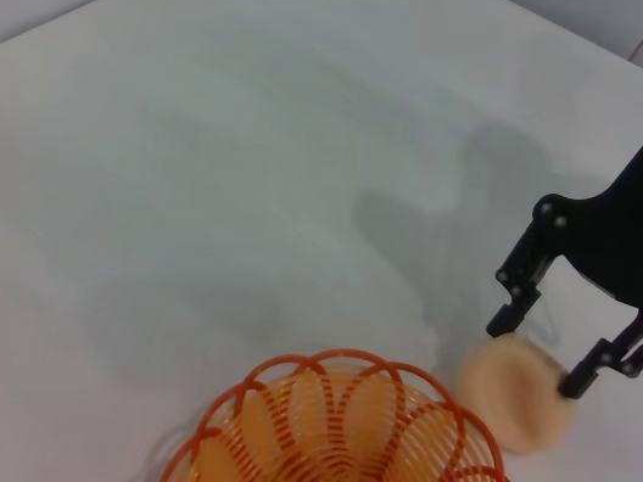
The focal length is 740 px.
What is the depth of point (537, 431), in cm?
37.1
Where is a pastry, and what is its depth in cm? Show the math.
Pixel: (509, 397)
Endpoints: (479, 350), (560, 438)
Apparent size = sqrt((560 - 479)**2 + (438 - 350)**2) = 120 px
Real size ~ 5.7 cm
Depth = focal length * real size / apparent size = 740 * 5.7 / 120 = 35.1 cm
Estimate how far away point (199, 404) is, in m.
0.347
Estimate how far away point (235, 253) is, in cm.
42.2
